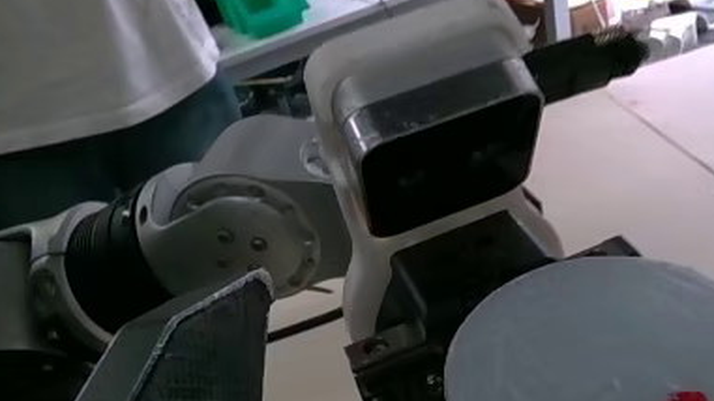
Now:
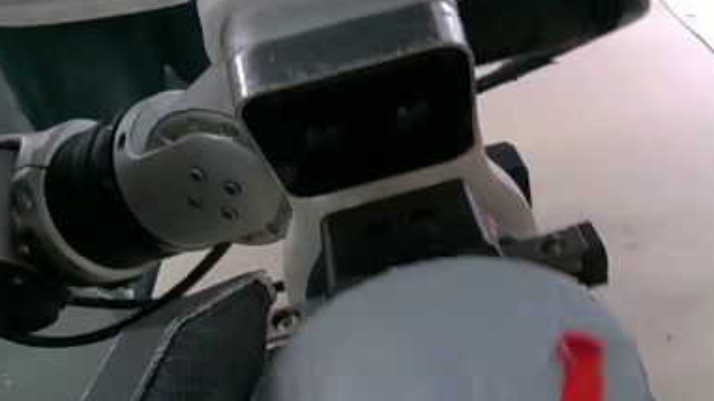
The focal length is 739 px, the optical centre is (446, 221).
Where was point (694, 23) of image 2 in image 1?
[637, 109]
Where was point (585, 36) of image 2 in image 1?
moved
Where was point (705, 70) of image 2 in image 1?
[659, 151]
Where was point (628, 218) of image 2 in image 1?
hidden
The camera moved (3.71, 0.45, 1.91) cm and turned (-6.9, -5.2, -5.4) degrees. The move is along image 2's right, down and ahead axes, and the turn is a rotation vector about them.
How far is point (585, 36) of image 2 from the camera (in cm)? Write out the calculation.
In image 1: it moved, so can't triangulate
Depth by eye ≈ 17.8 cm
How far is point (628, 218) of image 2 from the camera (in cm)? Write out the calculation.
In image 1: hidden, so can't triangulate
Depth by eye ≈ 39.0 cm
